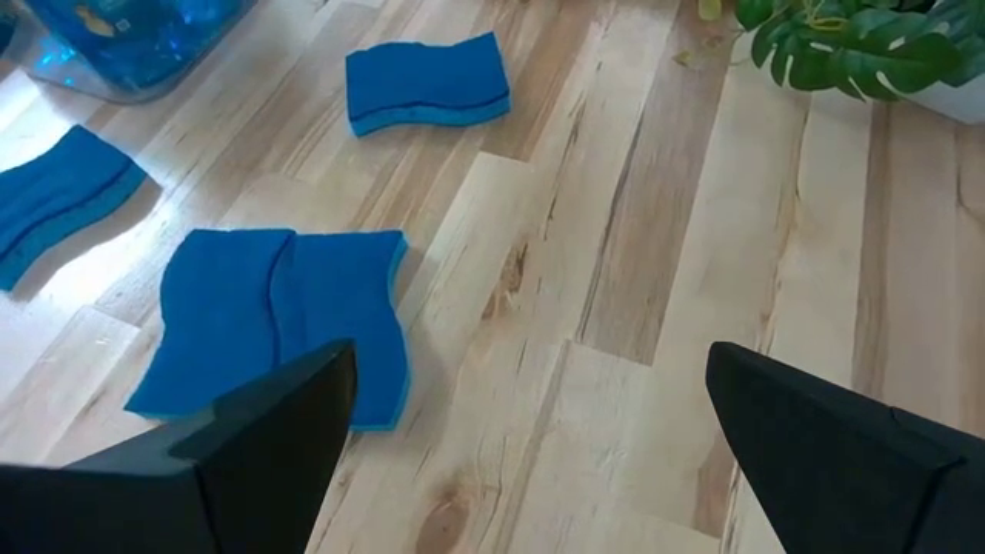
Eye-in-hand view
Do we move right or left to line up with the blue sponge at pixel [416, 83]?
=> Left
how far is the blue sponge at pixel [416, 83] in front of gripper along the direction its pointing
=> 25.3 centimetres
Based on the wrist camera, what up or down move of the end effector aligns it with the blue sponge at pixel [416, 83]?
=> Up 6.6 centimetres
